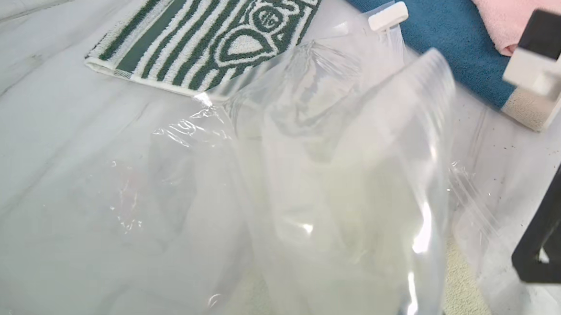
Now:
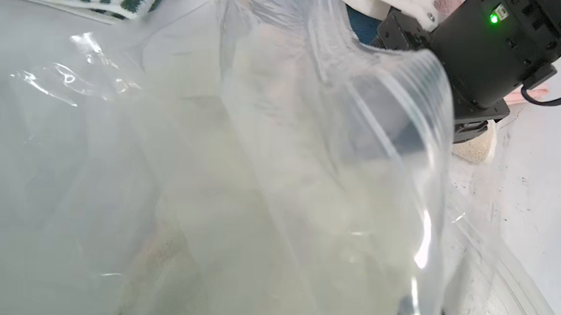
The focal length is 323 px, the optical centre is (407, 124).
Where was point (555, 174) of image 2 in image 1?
out of view
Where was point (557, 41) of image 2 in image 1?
moved
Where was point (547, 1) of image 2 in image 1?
moved
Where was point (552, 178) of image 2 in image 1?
out of view
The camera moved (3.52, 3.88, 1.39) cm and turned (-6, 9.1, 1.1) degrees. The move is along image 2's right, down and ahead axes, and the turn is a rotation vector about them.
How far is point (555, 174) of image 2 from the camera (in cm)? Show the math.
Same point in image 1: out of view, so can't triangulate
Estimated depth ≈ 32.5 cm
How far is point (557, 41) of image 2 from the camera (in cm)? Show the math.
Same point in image 1: it moved, so can't triangulate
Estimated depth ≈ 15.0 cm
